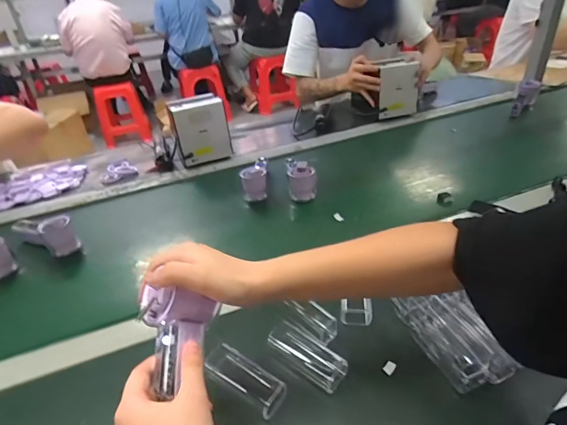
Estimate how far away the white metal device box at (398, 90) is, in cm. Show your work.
Opposite edges: (400, 61), (398, 117)
Actual size ≈ 15.8 cm
Apparent size = sqrt((400 - 398)^2 + (117 - 61)^2) = 56 px
Focal length ≈ 380 px
Distance from the camera = focal length * actual size / apparent size = 380 * 15.8 / 56 = 107.2 cm
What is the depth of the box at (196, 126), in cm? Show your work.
Opposite edges: (193, 96), (210, 162)
Actual size ≈ 17.1 cm
Apparent size = sqrt((210 - 193)^2 + (162 - 96)^2) = 68 px
Distance from the camera = focal length * actual size / apparent size = 380 * 17.1 / 68 = 95.6 cm
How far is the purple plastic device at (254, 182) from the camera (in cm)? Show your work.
Opposite edges: (259, 158), (260, 201)
Actual size ≈ 9.2 cm
Apparent size = sqrt((260 - 259)^2 + (201 - 158)^2) = 43 px
Distance from the camera = focal length * actual size / apparent size = 380 * 9.2 / 43 = 81.3 cm
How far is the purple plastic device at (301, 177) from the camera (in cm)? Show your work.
Opposite edges: (301, 160), (304, 202)
Actual size ≈ 8.7 cm
Apparent size = sqrt((304 - 301)^2 + (202 - 160)^2) = 42 px
Distance from the camera = focal length * actual size / apparent size = 380 * 8.7 / 42 = 78.7 cm
